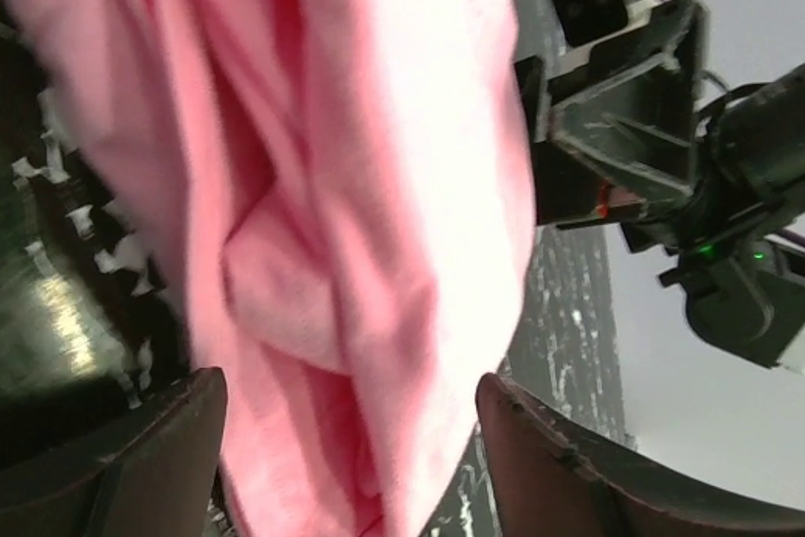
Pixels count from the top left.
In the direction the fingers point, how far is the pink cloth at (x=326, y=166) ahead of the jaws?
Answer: Around 3.4 cm.
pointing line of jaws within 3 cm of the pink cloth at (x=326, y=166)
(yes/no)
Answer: No.
